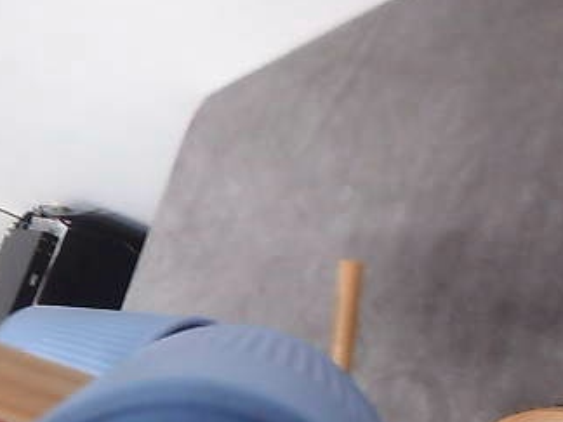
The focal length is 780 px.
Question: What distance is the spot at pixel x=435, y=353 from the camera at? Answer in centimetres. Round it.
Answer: 50 centimetres

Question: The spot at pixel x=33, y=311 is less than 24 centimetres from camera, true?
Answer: Nope

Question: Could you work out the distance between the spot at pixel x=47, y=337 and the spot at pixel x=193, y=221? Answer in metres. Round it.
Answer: 0.57 metres

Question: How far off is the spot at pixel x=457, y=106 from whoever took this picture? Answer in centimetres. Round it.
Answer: 59 centimetres

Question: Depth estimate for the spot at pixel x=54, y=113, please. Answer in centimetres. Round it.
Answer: 129 centimetres

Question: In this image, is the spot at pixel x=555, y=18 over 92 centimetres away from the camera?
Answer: Nope

